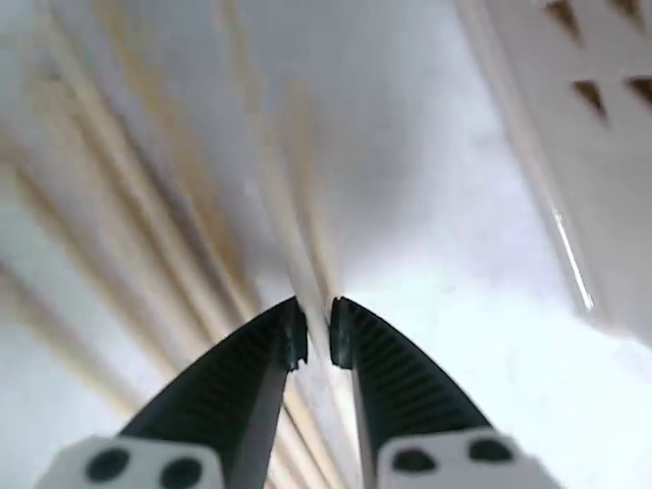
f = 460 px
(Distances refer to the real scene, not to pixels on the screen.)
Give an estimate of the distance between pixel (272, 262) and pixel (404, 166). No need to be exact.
5 cm

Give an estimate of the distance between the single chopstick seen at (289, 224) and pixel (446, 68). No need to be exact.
6 cm

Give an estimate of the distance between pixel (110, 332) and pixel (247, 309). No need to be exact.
4 cm

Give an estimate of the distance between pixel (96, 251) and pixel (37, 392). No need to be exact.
5 cm

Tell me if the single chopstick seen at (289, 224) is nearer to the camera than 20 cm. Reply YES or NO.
YES

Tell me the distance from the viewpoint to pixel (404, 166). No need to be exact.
13 cm

